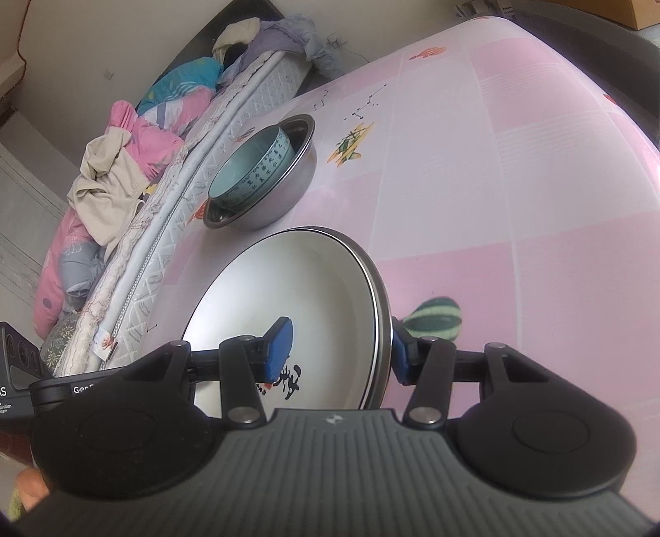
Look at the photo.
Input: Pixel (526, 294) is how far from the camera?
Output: Roughly 0.136 metres
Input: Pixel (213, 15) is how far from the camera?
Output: Roughly 1.393 metres
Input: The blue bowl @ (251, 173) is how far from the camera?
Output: Roughly 0.289 metres
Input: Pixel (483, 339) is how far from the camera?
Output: Roughly 0.139 metres
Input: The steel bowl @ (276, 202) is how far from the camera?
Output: Roughly 0.288 metres
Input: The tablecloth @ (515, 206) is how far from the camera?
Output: Roughly 0.167 metres
